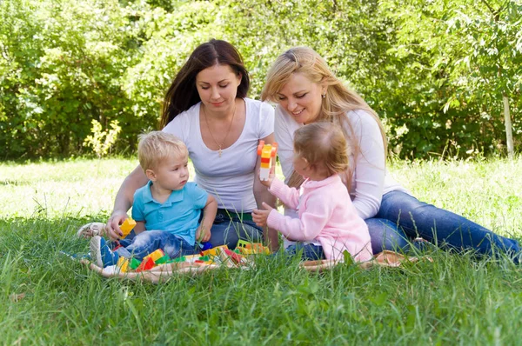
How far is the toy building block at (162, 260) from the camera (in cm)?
325.6
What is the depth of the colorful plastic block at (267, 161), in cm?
338.7
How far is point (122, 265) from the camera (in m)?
3.061
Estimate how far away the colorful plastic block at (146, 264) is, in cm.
310.4
